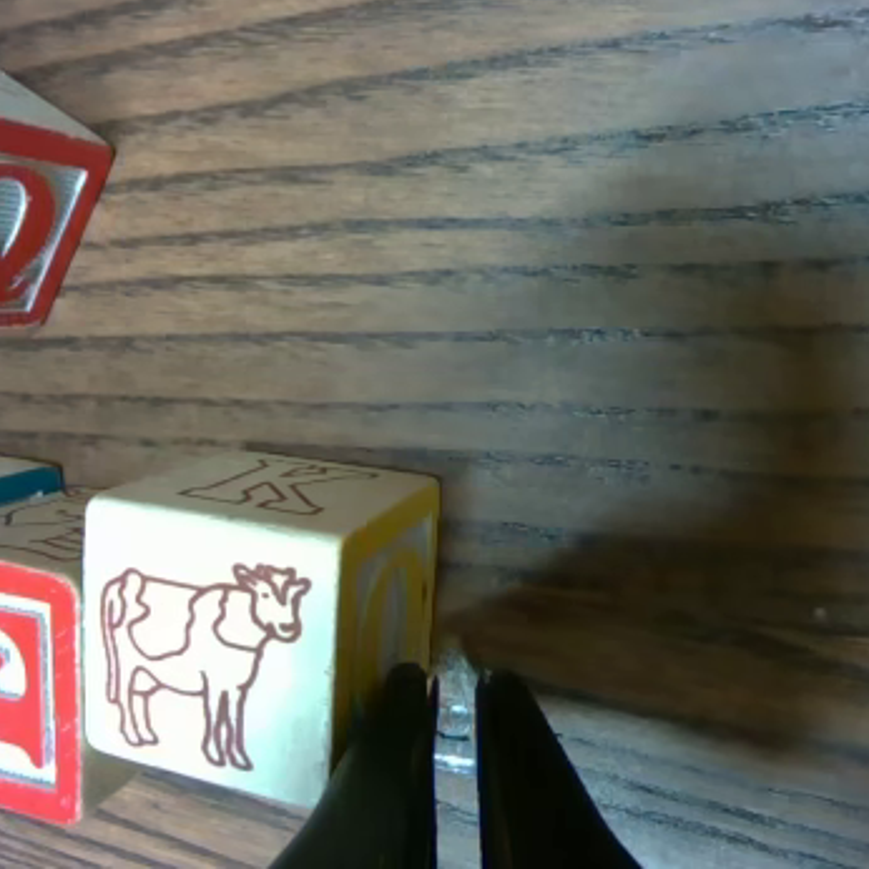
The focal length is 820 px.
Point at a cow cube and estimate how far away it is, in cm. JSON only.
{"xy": [262, 556], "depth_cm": 8.0}
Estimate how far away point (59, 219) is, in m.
0.11
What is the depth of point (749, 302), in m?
0.09
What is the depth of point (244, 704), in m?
0.08
